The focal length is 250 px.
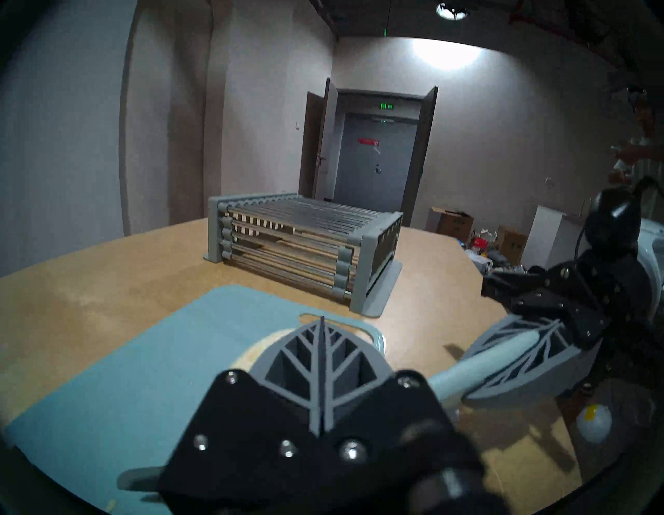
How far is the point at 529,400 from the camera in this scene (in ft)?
0.290

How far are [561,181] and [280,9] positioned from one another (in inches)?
167.48

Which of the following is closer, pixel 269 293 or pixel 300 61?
pixel 269 293

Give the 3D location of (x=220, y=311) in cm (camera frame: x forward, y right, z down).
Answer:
(24.2, -10.4, 5.4)

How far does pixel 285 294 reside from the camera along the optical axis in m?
0.294

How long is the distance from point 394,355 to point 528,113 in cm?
457.7

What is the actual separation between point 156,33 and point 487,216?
14.315 feet

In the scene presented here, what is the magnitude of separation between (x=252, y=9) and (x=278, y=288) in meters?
2.427

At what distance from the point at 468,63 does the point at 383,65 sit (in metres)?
1.268

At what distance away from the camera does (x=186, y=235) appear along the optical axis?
43.9cm

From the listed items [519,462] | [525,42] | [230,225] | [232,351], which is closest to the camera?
[519,462]

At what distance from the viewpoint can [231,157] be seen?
1.917m

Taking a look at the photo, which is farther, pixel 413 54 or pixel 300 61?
pixel 413 54

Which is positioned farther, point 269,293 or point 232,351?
point 269,293

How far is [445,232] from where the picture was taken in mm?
3192

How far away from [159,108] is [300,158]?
2.260 m

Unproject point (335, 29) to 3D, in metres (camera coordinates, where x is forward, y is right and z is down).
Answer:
(3.510, 0.156, -3.610)

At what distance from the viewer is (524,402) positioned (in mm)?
88

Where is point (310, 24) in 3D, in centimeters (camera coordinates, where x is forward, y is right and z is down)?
(287.7, -20.5, -304.3)

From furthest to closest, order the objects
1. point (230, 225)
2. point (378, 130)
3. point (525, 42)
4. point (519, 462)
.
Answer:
point (378, 130)
point (525, 42)
point (230, 225)
point (519, 462)

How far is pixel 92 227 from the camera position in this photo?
105.5cm

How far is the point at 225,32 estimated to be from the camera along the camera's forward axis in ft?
5.039

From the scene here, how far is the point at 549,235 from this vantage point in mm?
2755
